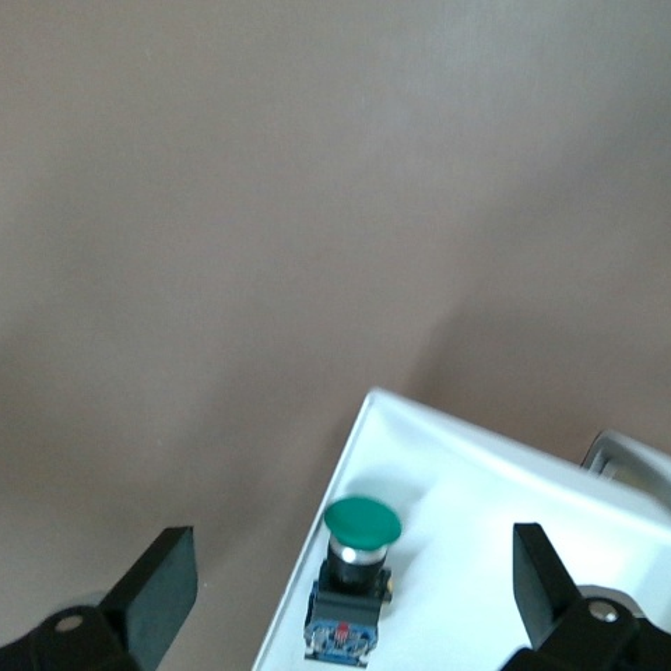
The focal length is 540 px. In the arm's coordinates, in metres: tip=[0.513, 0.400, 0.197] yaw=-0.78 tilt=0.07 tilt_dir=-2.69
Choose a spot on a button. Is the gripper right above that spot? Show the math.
Button: pixel (354, 579)
Spot straight below the gripper: (370, 418)
Offset right in the image: about -0.007 m
Offset up in the image: about -0.069 m
Image right, in the arm's axes = (cos(yaw), sin(yaw)) = (cos(-0.78), sin(-0.78)) = (0.711, -0.703)
Image up, in the arm's axes = (-sin(yaw), cos(yaw)) = (0.703, 0.711)
Move = offset right * image right + offset up * image up = -0.007 * (0.711, -0.703) + (-0.069) * (0.703, 0.711) = (-0.053, -0.044) m
Target = tip + move = (0.513, 0.400) + (-0.053, -0.044) = (0.460, 0.356) m
Length of the move = sqrt((-0.053)^2 + (-0.044)^2) = 0.069 m
Lined up (within 0.02 m)? 0.069 >= 0.02, so no
